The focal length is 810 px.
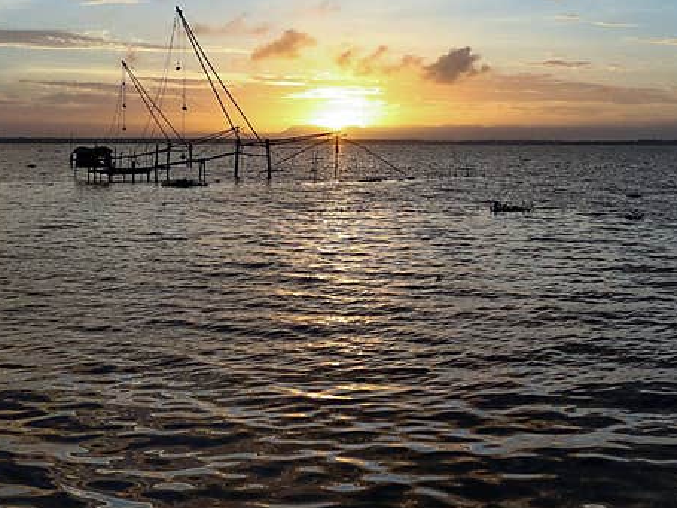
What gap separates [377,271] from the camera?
31.1 meters

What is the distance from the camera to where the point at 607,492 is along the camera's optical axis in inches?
418

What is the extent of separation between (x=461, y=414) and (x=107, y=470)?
18.8 feet

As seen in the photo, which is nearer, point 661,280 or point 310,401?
point 310,401

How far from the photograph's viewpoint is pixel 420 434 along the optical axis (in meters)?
12.7

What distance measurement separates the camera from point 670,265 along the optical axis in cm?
3221

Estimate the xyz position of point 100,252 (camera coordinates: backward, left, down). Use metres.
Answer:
(-35.21, 10.29, -0.09)

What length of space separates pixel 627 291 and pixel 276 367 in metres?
14.2

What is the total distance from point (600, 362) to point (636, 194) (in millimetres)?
65136

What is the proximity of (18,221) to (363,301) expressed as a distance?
32.3m

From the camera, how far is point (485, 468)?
1133 cm

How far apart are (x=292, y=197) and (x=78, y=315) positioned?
180 ft

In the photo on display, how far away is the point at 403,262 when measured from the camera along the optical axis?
33.4 metres

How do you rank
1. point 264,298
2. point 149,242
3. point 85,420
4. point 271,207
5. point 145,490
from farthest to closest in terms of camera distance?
point 271,207 → point 149,242 → point 264,298 → point 85,420 → point 145,490

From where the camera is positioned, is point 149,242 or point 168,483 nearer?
point 168,483

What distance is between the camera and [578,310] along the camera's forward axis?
23.2 meters

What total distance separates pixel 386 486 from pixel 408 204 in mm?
57650

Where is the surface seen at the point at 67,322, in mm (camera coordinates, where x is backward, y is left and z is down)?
(-20827, 6861, 1708)

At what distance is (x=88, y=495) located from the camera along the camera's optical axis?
33.7 ft

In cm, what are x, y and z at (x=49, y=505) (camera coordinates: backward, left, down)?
(-999, 342, 296)

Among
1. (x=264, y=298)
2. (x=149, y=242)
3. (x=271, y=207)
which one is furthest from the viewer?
(x=271, y=207)

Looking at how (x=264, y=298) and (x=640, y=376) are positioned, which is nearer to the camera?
(x=640, y=376)

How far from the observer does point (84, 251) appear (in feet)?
117
